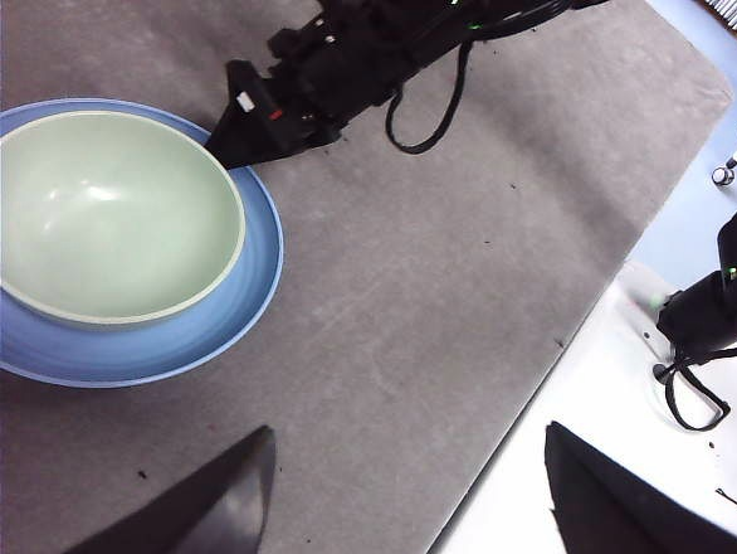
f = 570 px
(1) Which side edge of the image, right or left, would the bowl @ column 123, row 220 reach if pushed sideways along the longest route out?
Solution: Right
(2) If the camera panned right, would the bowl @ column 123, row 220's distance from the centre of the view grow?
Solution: Yes
